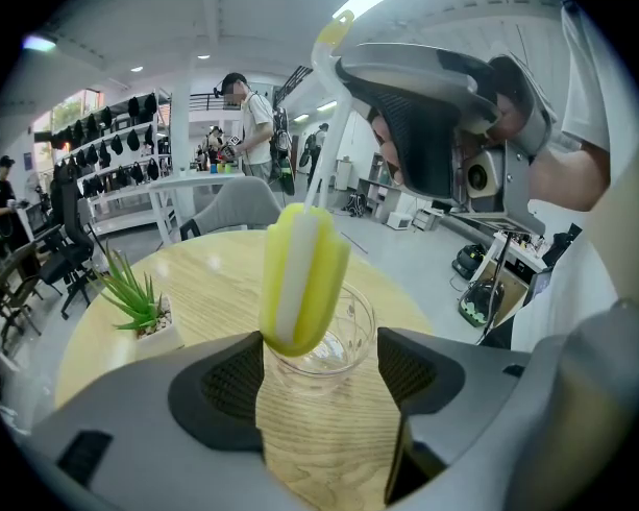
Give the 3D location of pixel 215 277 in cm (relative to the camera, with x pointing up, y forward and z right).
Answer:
(-4.0, 25.2, -18.8)

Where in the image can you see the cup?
[343,336]

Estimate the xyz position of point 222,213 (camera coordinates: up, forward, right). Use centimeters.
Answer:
(24.6, 81.0, -55.9)

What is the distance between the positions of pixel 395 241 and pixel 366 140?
256.6 centimetres

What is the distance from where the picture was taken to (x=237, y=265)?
11.40 inches

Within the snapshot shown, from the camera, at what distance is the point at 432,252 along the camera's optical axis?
215.7 cm

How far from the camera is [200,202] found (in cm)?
248.2

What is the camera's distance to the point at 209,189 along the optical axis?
2.526 metres

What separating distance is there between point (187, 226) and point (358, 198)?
3015 mm

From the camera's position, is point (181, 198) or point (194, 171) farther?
point (181, 198)

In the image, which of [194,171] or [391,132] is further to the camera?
[194,171]

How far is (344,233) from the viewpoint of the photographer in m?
2.300

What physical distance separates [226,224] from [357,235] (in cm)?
182.6

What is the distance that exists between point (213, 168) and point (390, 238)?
2441mm

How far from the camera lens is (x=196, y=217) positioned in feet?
2.233

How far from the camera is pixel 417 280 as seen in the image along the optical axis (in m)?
1.539

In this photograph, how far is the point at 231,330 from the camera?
7.09 inches

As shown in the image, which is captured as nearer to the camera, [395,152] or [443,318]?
[395,152]

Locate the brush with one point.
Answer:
(303,273)
